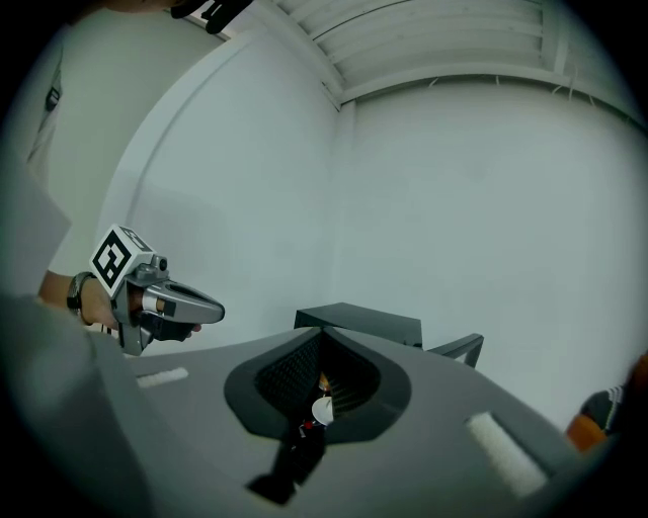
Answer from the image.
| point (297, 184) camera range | 33.1 in. |
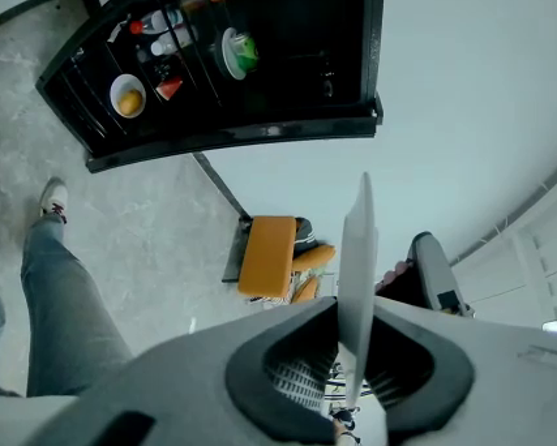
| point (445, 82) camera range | 19.9 in. |
